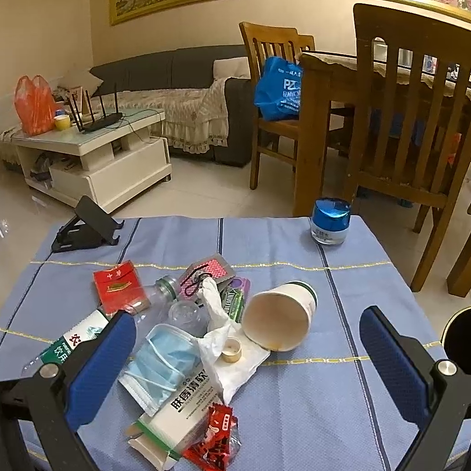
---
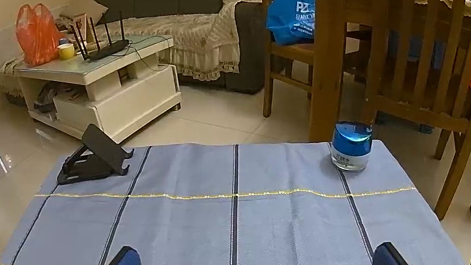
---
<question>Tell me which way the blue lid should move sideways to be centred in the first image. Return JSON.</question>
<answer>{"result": "left"}</answer>
